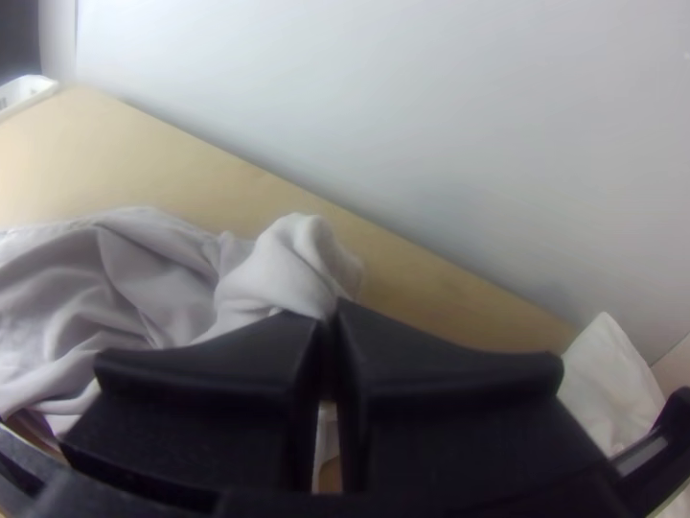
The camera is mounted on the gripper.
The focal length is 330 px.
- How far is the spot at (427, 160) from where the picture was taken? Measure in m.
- 0.445m.
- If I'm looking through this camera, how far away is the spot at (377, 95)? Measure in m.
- It's roughly 0.416m from the lens.
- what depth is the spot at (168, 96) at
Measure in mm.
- It's roughly 579mm from the lens.
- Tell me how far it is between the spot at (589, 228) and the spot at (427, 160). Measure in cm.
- Somewhere around 27.7cm.
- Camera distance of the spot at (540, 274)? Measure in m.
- 0.477m from the camera.
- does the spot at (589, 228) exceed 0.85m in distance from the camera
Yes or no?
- No
